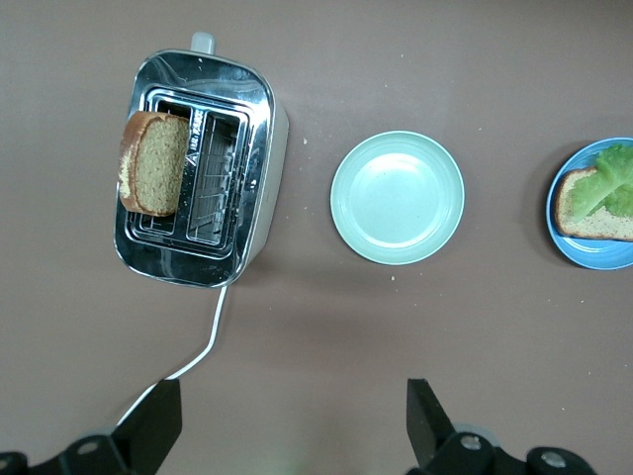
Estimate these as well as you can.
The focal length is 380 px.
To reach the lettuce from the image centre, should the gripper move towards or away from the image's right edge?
towards
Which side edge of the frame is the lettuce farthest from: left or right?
left
